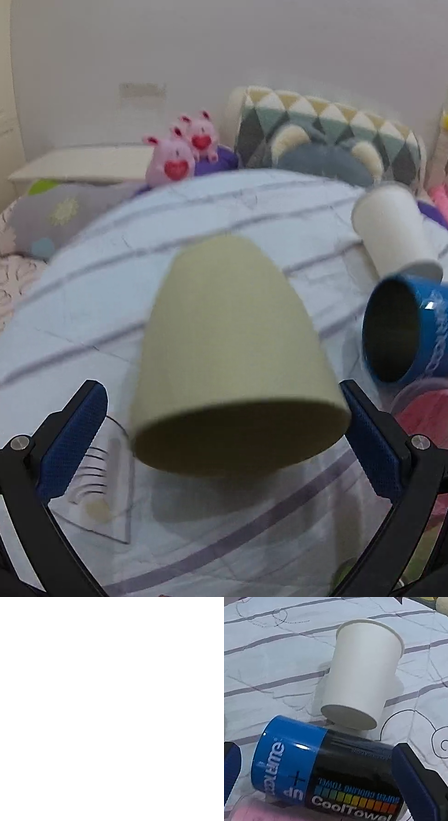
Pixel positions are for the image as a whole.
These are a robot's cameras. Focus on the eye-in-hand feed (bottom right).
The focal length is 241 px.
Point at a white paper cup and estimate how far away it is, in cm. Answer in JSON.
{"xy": [362, 675], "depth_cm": 19.8}
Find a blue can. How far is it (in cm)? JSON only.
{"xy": [327, 768], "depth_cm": 14.7}
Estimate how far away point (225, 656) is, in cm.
29.0
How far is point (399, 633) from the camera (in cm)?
30.0
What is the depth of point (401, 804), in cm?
13.3
